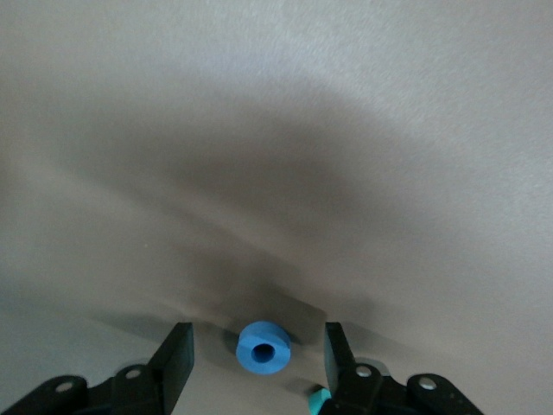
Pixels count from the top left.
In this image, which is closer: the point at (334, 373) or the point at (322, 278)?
point at (334, 373)
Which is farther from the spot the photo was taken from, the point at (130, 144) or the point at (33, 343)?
point at (33, 343)
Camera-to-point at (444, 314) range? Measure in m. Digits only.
0.154
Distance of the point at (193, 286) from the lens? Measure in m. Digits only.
0.149
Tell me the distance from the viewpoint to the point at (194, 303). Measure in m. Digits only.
0.152
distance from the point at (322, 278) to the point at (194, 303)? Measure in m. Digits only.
0.059
